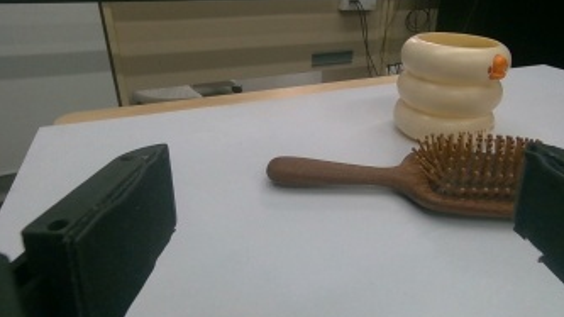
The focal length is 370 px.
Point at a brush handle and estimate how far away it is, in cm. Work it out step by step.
Position in the image: (293, 172)
Edges: (266, 170), (395, 172)
Apparent size = √((395 - 266)² + (172 - 170)²) = 129 px
Physical size ≈ 10.1 cm
Distance = focal length × physical size / apparent size = 370 × 10.1 / 129 = 29.0 cm
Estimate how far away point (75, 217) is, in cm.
6.1
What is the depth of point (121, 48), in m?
1.306
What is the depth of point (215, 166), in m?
0.322
